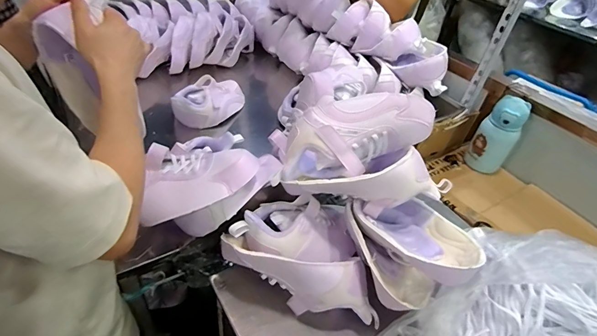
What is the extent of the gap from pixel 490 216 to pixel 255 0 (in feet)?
3.43

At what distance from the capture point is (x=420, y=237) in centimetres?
53.2

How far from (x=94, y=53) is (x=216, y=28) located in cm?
70.0

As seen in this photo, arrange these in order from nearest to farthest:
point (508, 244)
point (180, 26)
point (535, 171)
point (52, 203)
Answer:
point (52, 203) → point (508, 244) → point (535, 171) → point (180, 26)

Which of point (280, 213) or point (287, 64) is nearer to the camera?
point (280, 213)

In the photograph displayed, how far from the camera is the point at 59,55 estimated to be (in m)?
0.52

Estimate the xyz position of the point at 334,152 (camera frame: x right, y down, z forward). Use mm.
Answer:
(51, -22, 513)

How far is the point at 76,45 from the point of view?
1.530ft

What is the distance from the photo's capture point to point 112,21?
1.576 feet

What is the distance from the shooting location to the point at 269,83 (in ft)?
4.39

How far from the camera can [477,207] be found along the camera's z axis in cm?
74.8

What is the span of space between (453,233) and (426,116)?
177 mm

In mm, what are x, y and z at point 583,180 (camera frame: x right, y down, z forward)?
(578, 25, 722)

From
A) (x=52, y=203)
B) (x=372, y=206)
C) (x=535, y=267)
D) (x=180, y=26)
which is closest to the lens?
(x=52, y=203)

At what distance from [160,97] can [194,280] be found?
65.7 centimetres

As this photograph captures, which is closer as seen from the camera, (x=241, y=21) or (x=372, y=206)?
(x=372, y=206)

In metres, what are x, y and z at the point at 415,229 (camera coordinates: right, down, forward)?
(0.183, 0.096, 0.557)

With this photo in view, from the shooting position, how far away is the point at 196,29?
102.2 centimetres

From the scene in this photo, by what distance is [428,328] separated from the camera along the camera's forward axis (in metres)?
0.46

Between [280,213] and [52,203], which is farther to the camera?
[280,213]

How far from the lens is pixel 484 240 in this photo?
0.49 metres

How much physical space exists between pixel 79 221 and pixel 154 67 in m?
0.81

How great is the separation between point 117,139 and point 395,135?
37.7cm
